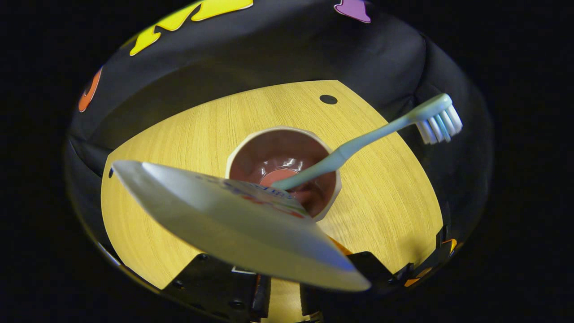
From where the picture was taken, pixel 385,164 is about 332 mm away.
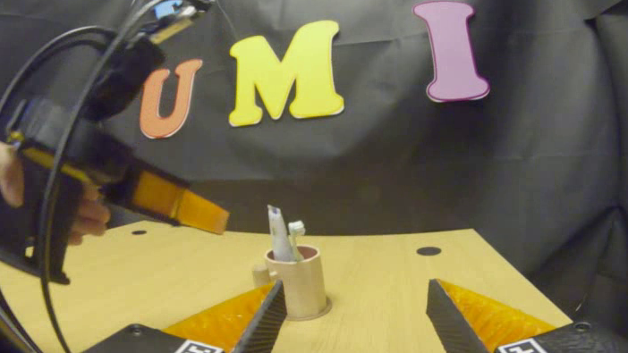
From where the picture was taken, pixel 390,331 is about 310 mm away.
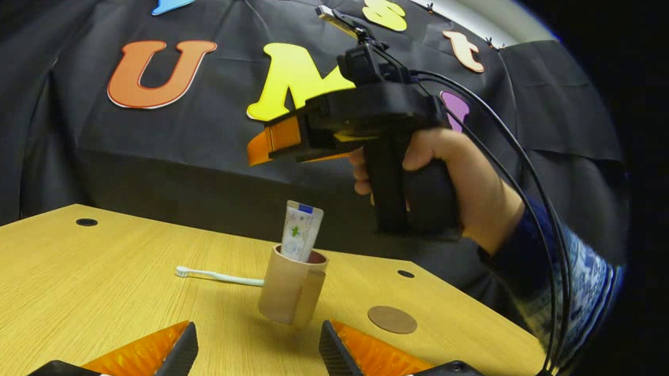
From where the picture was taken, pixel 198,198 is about 539 mm away.
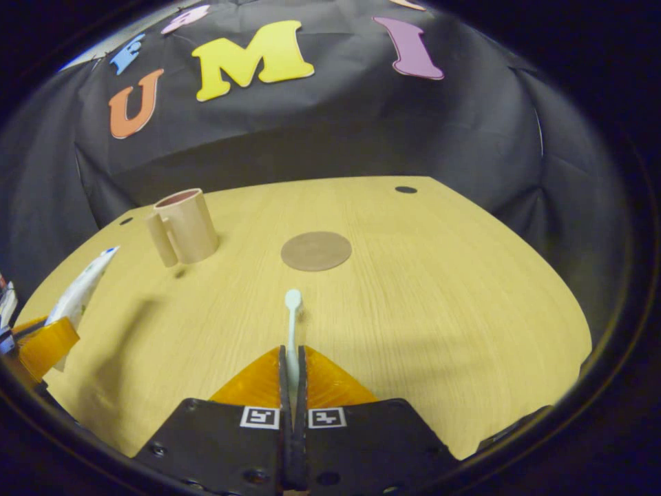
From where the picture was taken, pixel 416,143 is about 519 mm away.
